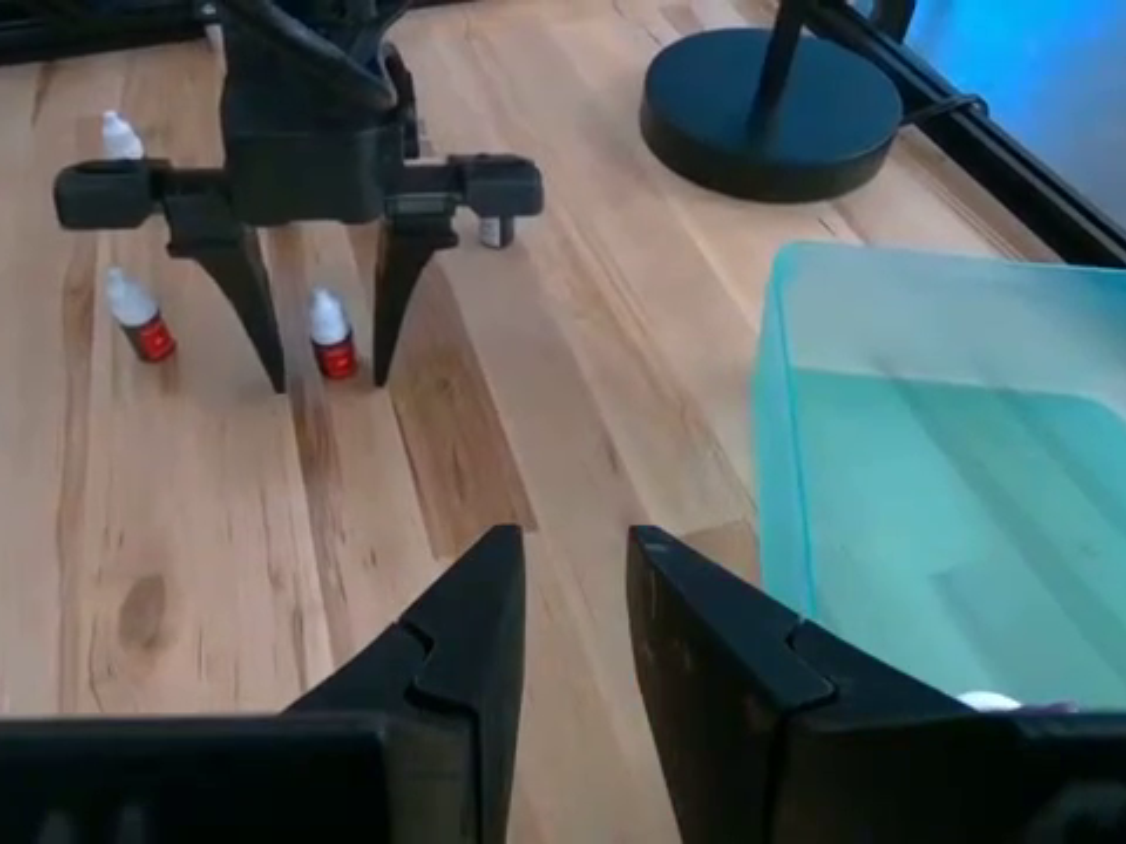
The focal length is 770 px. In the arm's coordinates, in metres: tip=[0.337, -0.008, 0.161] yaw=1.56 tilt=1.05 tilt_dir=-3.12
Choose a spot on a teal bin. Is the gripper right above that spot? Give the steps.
Teal bin: pixel (1000, 402)
Going straight down, the gripper lands at: (568, 827)
Error right in the image ≈ 0.204 m
Error up in the image ≈ 0.174 m
Image right, in the arm's axes = (cos(yaw), sin(yaw)) = (cos(1.56), sin(1.56)) = (0.011, 1.000)
Image up, in the arm's axes = (-sin(yaw), cos(yaw)) = (-1.000, 0.011)
Move = error right × image right + error up × image up = 0.204 × (0.011, 1.000) + 0.174 × (-1.000, 0.011) = (-0.172, 0.206) m
Goal = tip + move = (0.337, -0.008) + (-0.172, 0.206) = (0.165, 0.198) m
Distance to move = √((-0.172)² + 0.206²) = 0.268 m
Lined up (within 0.02 m)? 0.268 ≥ 0.02, so no
